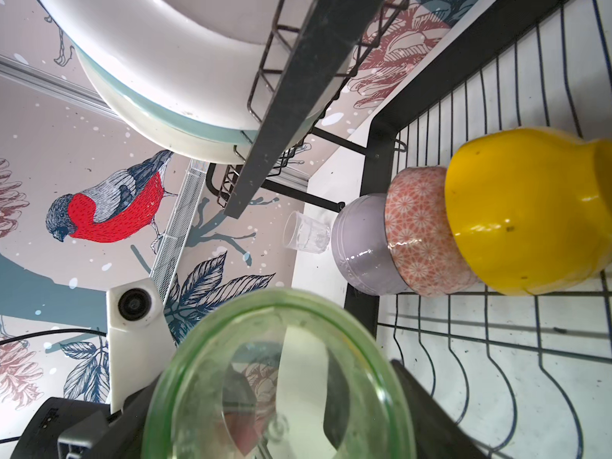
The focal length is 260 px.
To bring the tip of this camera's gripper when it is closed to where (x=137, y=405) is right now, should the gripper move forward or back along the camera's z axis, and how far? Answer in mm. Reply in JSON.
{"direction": "back", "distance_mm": 25}

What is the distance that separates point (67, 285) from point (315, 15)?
2.626 ft

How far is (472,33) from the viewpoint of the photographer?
0.281 metres

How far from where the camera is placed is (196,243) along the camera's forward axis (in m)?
0.730

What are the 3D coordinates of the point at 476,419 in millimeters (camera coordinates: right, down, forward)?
(145, 152, 236)

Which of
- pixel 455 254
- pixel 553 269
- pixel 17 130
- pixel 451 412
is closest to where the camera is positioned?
pixel 553 269

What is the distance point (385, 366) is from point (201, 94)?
0.142 m

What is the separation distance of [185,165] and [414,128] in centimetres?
65.1

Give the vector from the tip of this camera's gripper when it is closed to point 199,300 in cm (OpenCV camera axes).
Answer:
(-29.1, 13.5, 60.6)

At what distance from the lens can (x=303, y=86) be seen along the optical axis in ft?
0.341

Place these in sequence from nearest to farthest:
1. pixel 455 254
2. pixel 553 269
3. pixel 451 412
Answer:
pixel 553 269, pixel 455 254, pixel 451 412

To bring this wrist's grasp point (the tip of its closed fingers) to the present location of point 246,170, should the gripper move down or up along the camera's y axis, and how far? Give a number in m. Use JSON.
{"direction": "up", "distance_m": 0.088}

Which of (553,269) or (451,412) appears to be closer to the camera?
(553,269)

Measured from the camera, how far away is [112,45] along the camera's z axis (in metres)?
0.118

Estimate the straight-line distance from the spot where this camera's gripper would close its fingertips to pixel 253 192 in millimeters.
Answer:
140

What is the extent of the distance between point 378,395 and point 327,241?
53.6 centimetres

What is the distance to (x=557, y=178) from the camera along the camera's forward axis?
0.149 m

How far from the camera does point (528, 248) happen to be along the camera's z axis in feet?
0.509

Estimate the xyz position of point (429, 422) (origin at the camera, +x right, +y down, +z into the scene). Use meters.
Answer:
(0.031, 0.046, 0.069)

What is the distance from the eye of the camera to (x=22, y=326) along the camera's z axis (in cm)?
53.7

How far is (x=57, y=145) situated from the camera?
637mm

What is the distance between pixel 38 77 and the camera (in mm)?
632

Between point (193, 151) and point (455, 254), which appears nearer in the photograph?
point (193, 151)

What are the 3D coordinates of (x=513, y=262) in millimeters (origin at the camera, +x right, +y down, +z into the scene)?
(121, 18, 162)

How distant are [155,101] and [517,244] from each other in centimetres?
21.3

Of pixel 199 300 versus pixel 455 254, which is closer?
pixel 455 254

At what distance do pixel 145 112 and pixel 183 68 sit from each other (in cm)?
3.8
